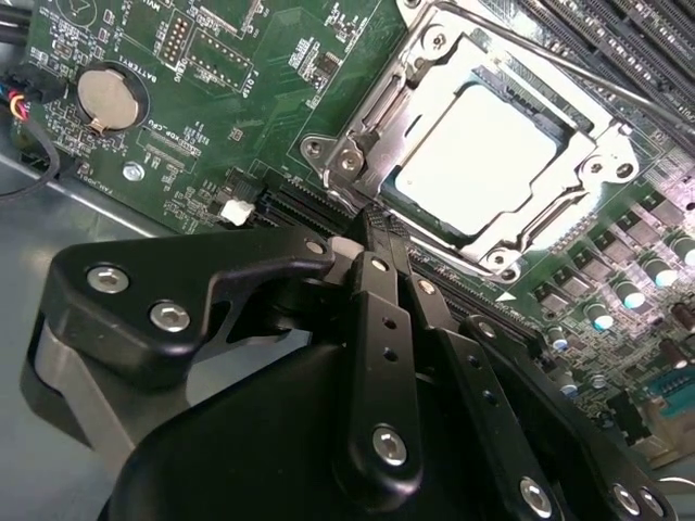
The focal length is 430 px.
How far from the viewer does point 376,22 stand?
13.0 cm

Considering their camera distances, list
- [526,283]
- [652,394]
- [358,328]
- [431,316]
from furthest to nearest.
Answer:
1. [652,394]
2. [526,283]
3. [431,316]
4. [358,328]

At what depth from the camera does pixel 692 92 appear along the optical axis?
0.438 ft

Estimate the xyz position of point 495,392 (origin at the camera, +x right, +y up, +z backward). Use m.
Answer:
(0.030, -0.027, -0.086)

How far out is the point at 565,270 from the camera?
0.173 metres

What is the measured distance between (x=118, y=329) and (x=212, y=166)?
106mm

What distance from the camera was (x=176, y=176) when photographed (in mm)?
162

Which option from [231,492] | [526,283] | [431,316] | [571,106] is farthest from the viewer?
[526,283]

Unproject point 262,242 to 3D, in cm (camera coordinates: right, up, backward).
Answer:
(-1.9, 0.4, -10.1)

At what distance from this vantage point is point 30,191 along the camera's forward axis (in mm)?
141

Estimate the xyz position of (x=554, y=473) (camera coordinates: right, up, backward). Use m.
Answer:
(0.043, -0.044, -0.088)

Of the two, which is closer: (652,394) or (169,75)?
(169,75)

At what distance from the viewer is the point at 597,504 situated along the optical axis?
0.247 ft

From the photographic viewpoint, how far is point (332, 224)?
16.7 centimetres

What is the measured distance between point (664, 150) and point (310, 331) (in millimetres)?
135

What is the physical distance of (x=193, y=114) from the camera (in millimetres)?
149

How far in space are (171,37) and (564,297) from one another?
0.572 feet

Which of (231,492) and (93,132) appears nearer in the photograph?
(231,492)

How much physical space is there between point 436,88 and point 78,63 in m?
0.118

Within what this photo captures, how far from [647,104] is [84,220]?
198 mm

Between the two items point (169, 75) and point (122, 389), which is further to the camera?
point (169, 75)

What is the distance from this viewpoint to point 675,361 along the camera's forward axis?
0.605 ft

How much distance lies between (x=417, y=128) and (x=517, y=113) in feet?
0.102
